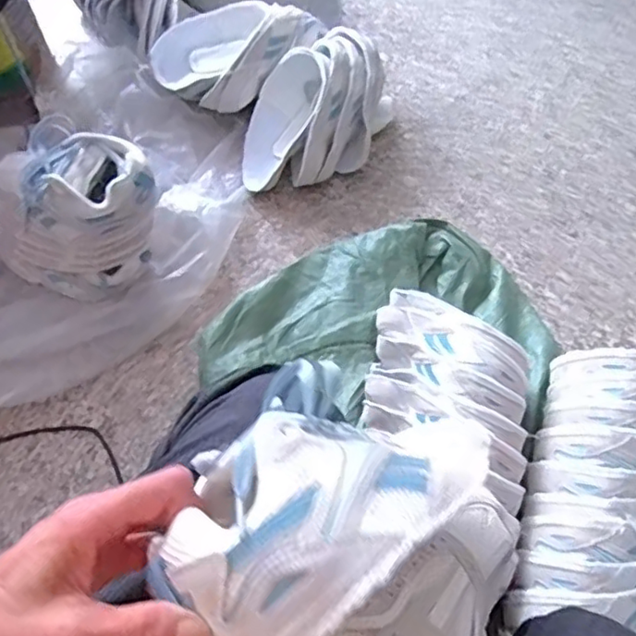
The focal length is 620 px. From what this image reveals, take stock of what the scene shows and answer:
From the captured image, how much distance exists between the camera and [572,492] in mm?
699

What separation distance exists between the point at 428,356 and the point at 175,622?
552 millimetres

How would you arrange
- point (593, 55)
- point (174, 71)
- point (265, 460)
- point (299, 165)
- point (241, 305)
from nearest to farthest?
1. point (265, 460)
2. point (241, 305)
3. point (299, 165)
4. point (174, 71)
5. point (593, 55)

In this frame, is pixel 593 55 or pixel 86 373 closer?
pixel 86 373

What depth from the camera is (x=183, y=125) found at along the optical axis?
1098 mm

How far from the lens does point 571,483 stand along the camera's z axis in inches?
27.73

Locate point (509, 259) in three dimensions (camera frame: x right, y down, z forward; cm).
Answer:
(30.8, -9.4, 99.2)

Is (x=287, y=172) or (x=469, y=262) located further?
(x=287, y=172)

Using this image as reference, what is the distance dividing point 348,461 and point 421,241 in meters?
0.70

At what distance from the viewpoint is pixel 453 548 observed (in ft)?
1.37

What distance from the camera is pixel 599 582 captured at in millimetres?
633

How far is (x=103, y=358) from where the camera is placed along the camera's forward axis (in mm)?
879

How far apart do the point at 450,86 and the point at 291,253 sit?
0.49 metres

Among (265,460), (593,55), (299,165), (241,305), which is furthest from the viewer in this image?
(593,55)

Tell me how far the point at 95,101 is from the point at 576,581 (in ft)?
3.25

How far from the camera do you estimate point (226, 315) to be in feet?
2.90

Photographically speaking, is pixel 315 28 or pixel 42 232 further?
pixel 315 28

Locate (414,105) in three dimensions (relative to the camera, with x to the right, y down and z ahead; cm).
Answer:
(18.1, -39.8, 115.8)

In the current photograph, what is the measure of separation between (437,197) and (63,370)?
0.65 meters

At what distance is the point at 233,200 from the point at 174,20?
409 millimetres

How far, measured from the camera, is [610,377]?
0.75m

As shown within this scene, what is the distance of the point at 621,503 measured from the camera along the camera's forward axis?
0.67 meters

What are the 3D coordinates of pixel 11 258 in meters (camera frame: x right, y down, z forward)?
(-0.458, -0.089, 0.922)
